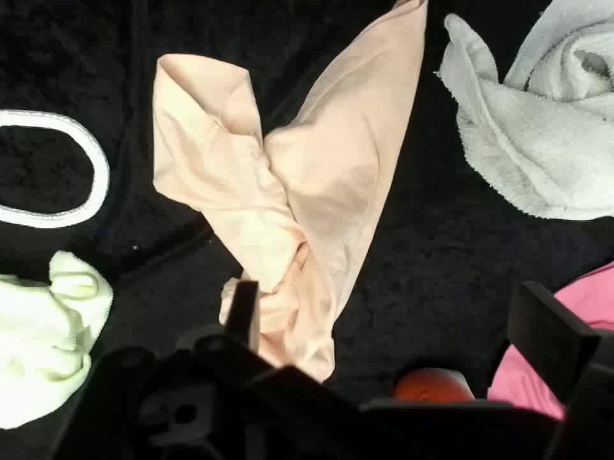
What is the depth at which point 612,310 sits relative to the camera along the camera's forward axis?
0.451 m

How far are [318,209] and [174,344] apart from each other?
230 millimetres

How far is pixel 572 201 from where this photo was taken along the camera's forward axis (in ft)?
1.220

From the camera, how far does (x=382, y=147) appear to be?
390 mm

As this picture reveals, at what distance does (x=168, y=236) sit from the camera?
0.444m

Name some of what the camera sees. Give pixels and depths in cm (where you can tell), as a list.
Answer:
- radish [432,386]: 45.1 cm
- white rope [15,118]

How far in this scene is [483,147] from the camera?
38.8 cm

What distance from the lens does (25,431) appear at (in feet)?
1.757

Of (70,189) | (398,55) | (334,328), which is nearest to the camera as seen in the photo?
(398,55)

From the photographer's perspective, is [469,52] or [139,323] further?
[139,323]

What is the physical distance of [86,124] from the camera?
407 millimetres

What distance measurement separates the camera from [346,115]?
374 mm

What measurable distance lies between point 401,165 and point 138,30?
0.806 ft

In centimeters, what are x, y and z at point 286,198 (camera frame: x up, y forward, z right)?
(2.5, 37.6, -1.6)

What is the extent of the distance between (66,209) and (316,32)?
0.918 ft

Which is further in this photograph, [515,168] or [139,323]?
[139,323]

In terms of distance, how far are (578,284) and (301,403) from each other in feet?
1.443

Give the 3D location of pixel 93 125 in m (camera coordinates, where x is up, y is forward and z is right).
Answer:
(0.091, 0.408, -0.187)
